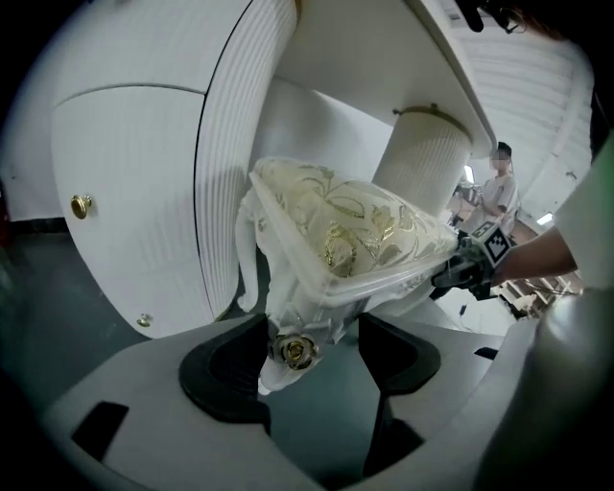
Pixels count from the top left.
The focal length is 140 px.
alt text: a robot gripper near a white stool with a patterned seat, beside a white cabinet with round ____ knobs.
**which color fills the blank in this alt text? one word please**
gold

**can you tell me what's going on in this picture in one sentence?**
a wide-angle gripper camera shows black-tipped jaws at an ornate white stool with a patterned cushion, next to white furniture, with someone's arm reaching in from the right and another person standing in the background.

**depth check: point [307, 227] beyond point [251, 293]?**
no

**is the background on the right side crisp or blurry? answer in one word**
blurry

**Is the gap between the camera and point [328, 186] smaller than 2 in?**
no

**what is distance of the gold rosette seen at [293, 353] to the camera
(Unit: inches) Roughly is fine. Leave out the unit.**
3

